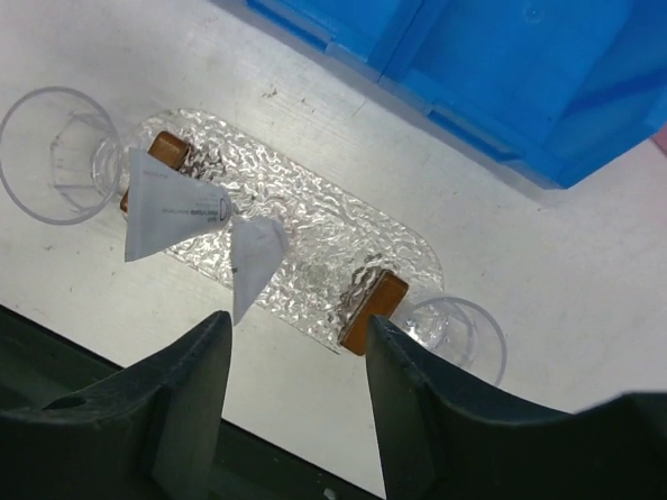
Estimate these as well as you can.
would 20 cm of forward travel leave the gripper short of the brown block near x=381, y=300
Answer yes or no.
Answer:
no
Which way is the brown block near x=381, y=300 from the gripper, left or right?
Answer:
Right, judging by the image.
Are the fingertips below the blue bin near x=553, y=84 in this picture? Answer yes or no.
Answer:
Yes.
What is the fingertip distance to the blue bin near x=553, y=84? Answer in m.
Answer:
0.321 m away.
